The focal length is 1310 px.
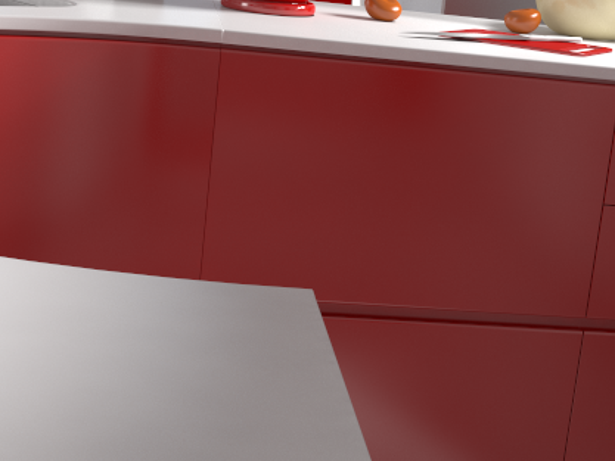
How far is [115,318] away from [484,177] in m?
1.36

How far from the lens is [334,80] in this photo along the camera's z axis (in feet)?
6.19

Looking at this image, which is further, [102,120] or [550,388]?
[550,388]

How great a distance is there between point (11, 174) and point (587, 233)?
0.86m

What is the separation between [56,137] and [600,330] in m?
0.89

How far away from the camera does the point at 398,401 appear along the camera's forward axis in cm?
204

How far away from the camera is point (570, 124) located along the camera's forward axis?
1943mm

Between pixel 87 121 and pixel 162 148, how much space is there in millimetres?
114

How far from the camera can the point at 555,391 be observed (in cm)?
206

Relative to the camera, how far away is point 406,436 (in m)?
2.05

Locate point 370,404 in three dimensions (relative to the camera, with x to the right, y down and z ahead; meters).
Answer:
(0.10, 0.27, 2.03)

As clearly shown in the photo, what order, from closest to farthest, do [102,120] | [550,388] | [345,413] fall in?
[345,413] → [102,120] → [550,388]

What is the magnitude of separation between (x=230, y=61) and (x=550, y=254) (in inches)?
22.5

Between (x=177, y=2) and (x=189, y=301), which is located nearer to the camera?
(x=189, y=301)

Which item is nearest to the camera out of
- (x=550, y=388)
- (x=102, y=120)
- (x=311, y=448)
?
(x=311, y=448)

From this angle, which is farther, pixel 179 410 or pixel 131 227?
pixel 131 227

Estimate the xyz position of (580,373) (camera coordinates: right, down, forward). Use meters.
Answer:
(0.43, 0.23, 2.05)

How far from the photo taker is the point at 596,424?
6.83 feet

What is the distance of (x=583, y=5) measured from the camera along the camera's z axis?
2.26m

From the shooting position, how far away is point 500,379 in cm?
204

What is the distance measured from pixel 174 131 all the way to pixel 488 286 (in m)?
0.53

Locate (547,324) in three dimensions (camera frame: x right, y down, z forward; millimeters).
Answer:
(377, 148, 2042)

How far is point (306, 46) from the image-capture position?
6.14 feet
